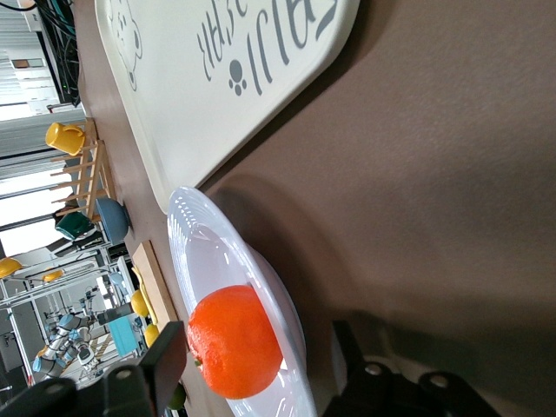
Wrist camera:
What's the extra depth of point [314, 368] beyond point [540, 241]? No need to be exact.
~13 cm

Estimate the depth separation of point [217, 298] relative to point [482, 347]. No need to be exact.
~11 cm

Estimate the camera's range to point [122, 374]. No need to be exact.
~11 cm

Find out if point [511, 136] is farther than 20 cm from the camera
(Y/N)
N

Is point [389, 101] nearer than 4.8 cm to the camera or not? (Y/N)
N

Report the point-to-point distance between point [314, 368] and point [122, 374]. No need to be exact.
~14 cm

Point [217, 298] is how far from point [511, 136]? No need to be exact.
~19 cm

